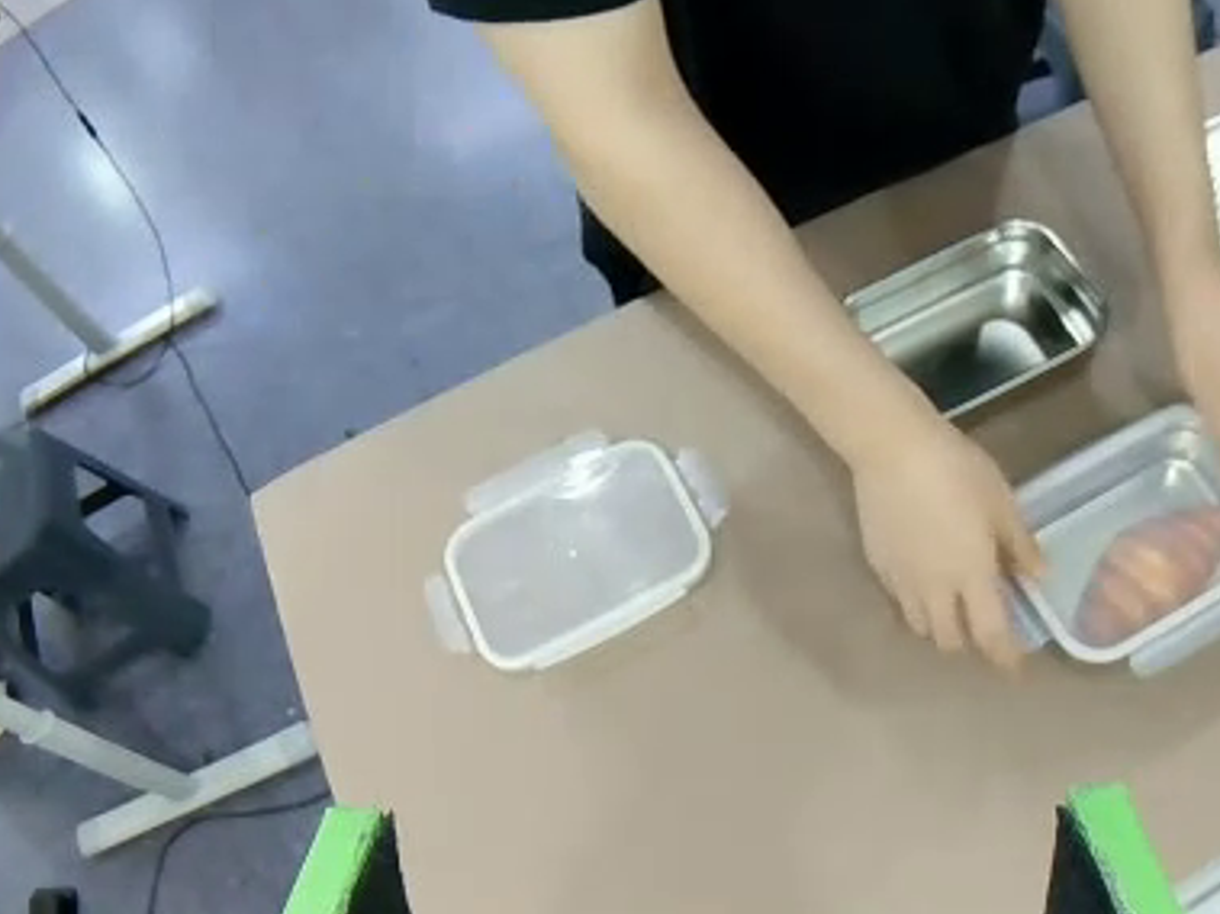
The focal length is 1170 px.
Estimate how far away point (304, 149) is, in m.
2.384
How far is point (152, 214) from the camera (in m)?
2.380
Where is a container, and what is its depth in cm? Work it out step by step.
Location: (577, 542)
Edge pixels: (432, 618), (708, 480)
Apparent size = √((708 − 432)² + (618 − 480)²) = 309 px
Actual size ≈ 23.1 cm
Depth = focal length × actual size / apparent size = 1170 × 23.1 / 309 = 87.5 cm
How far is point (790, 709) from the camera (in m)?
0.786
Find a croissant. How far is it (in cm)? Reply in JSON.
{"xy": [1157, 564], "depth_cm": 74.3}
